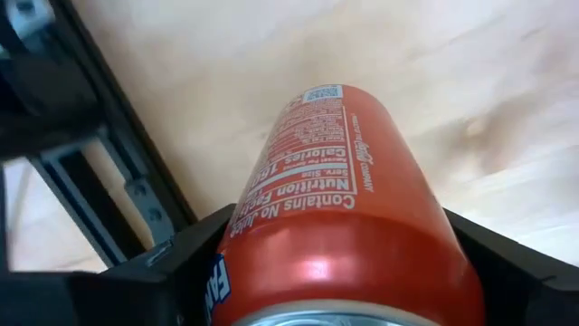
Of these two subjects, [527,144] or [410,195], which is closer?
[410,195]

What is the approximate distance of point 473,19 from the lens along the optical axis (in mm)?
179

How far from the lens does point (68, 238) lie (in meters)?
0.255

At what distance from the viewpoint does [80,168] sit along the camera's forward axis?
223 mm

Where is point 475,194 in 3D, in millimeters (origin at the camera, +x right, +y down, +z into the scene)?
(138, 21, 219)

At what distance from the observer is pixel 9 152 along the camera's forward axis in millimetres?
132

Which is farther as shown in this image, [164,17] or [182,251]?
[164,17]

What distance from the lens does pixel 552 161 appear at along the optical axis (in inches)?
8.16

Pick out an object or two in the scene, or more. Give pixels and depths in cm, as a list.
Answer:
- red can (349, 226): 5.7 cm

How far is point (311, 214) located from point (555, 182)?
243 millimetres

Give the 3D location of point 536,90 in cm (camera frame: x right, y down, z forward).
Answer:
(16.1, -5.0, 19.1)

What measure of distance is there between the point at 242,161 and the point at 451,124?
5.94 inches

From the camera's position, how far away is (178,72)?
200 mm

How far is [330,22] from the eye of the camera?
0.602ft

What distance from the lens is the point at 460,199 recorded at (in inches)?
8.70

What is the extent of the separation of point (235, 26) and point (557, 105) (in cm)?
22.0

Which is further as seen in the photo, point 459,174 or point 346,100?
point 459,174
